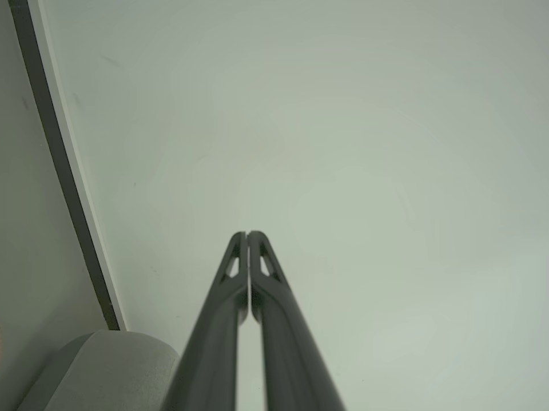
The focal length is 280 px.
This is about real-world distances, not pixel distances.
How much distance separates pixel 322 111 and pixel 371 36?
16.3cm

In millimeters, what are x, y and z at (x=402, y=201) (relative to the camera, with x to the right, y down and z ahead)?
(323, -8, 743)

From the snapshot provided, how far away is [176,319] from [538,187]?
108.2 cm

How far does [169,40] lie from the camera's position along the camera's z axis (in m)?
0.547

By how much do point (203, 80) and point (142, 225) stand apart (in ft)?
1.334

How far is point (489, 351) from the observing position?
40.52 inches

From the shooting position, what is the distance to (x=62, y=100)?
56.8cm

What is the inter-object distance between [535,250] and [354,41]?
782 millimetres

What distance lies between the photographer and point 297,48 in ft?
1.887

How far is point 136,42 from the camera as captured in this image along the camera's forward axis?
1.776 feet

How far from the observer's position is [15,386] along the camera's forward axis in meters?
0.492

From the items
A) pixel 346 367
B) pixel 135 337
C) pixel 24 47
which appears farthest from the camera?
pixel 346 367

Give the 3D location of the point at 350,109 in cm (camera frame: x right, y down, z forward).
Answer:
(16.3, -20.8, 63.5)

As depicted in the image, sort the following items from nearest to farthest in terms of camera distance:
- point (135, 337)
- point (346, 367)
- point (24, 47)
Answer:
point (24, 47)
point (135, 337)
point (346, 367)

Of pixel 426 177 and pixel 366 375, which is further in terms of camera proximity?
pixel 366 375

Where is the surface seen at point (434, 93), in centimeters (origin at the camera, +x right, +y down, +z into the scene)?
(33.8, -23.7, 63.2)

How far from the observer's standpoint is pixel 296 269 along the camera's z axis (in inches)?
32.10

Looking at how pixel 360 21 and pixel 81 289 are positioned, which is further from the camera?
pixel 81 289

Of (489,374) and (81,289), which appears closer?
(81,289)

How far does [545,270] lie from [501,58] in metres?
0.655

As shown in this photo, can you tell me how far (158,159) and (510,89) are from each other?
0.793m

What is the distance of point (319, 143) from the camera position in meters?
0.662

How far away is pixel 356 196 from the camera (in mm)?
727
